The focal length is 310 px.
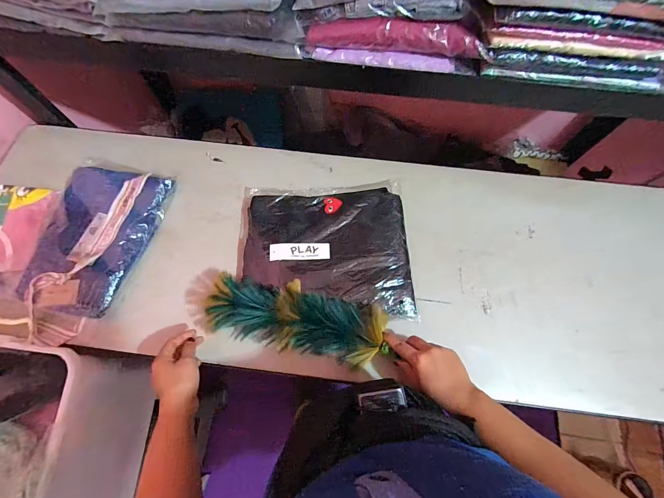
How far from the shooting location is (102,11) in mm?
446

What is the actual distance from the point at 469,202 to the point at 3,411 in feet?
2.80

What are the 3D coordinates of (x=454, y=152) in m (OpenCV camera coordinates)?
(0.426, -0.336, 1.077)

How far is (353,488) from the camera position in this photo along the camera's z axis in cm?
24.7

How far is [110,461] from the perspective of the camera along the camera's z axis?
0.60 m

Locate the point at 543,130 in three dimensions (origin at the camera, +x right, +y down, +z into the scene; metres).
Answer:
(0.726, -0.408, 1.062)

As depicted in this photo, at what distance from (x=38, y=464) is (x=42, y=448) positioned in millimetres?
18

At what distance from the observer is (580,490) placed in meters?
0.33

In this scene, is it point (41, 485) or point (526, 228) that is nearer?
point (41, 485)

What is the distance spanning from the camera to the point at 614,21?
1.289 ft

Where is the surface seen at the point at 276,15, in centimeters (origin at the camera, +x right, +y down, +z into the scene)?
(-7.9, -33.2, 43.9)

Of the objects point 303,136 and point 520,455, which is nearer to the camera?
point 520,455

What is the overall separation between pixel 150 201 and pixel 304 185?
30.3cm

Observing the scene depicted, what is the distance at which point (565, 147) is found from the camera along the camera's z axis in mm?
1049

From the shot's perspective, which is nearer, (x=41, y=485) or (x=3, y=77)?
(x=41, y=485)

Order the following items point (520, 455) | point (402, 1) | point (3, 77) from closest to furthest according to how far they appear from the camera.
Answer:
1. point (520, 455)
2. point (402, 1)
3. point (3, 77)

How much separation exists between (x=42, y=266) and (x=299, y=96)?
0.84m

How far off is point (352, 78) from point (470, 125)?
0.42 meters

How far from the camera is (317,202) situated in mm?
609

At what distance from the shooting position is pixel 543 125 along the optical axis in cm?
105.6

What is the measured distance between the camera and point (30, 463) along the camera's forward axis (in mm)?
432

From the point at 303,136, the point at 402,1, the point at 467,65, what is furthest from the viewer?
the point at 303,136

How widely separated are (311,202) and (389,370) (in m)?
0.34
